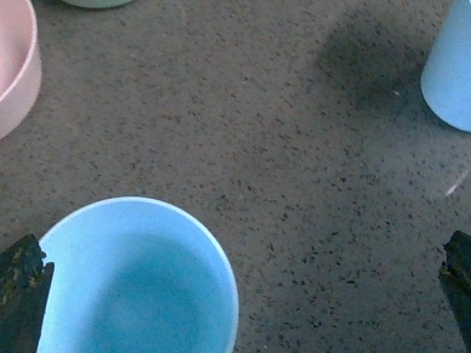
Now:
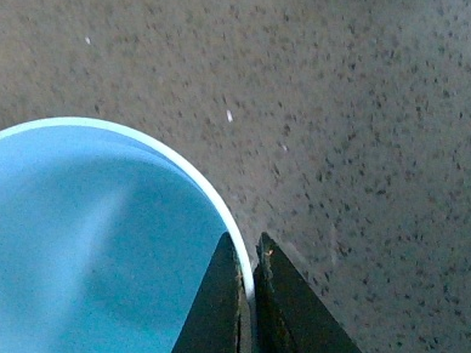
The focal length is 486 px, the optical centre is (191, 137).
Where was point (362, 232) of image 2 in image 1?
[331, 311]
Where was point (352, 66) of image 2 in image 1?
[343, 179]
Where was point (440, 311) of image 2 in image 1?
out of view
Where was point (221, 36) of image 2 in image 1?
[246, 134]
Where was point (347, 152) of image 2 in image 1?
[329, 244]
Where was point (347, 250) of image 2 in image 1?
[318, 324]
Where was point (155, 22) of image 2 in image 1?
[196, 110]
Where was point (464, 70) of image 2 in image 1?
[425, 202]
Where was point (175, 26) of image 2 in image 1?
[211, 117]
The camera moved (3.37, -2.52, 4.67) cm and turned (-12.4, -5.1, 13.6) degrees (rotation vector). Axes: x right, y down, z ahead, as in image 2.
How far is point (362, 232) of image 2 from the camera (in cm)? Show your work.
Match in image 1: (331, 311)
Lens distortion: small
With the camera's turn undone = (331, 311) rotated by (12.4, 5.1, -13.6) degrees = (396, 162)
Parallax in y = 162 − 232 = -70 px
Pixels from centre = 162 − 137 = 25 px
Depth = (focal length × move down − pixels from centre × move ahead) ÷ parallax = (486 × (-2.52) − 25 × 4.67) ÷ (-70) = (-1224.72 − 116.75) ÷ (-70) = -1341.47 ÷ (-70) = 19.2 cm
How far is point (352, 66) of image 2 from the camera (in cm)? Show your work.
Match in image 1: (343, 179)
Lens distortion: small
With the camera's turn undone = (343, 179) rotated by (12.4, 5.1, -13.6) degrees = (387, 30)
Parallax in y = 30 − 66 = -36 px
Pixels from centre = 30 − 137 = -107 px
Depth = (focal length × move down − pixels from centre × move ahead) ÷ parallax = (486 × (-2.52) − (-107) × 4.67) ÷ (-36) = (-1224.72 − (-499.69)) ÷ (-36) = -725.03 ÷ (-36) = 20.1 cm
